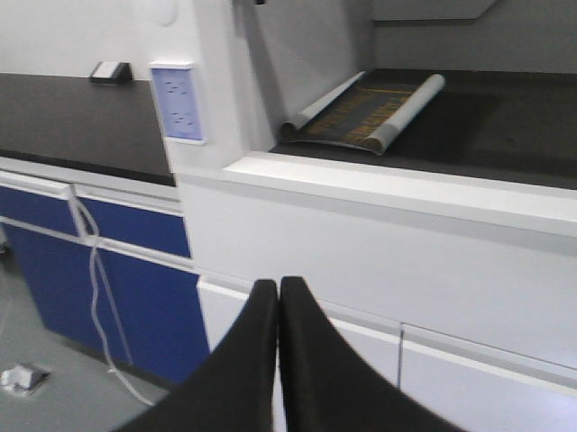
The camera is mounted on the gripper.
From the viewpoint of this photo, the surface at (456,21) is 1158 millimeters away.
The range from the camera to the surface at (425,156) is 631 millimeters.
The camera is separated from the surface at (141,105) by 1348 millimeters.
